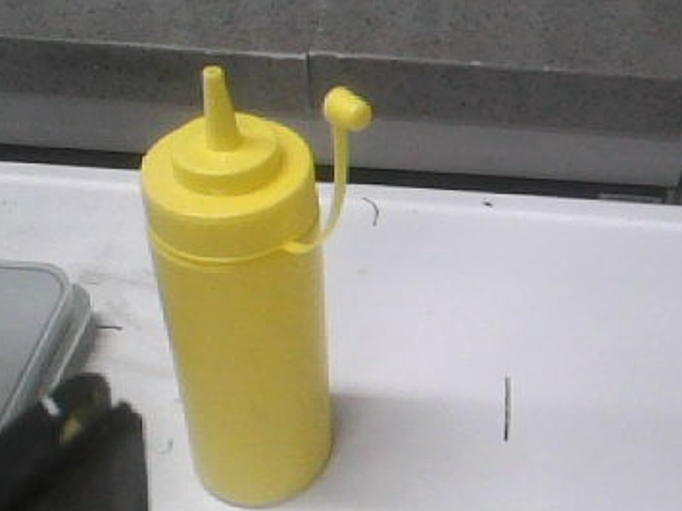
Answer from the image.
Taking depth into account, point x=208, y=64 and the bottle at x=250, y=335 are 241 millimetres apart.
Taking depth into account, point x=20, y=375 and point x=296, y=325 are 147 millimetres apart.
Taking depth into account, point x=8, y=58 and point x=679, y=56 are 385 millimetres apart.
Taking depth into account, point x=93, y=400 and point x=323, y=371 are 296 millimetres apart.
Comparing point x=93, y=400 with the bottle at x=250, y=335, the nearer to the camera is point x=93, y=400.
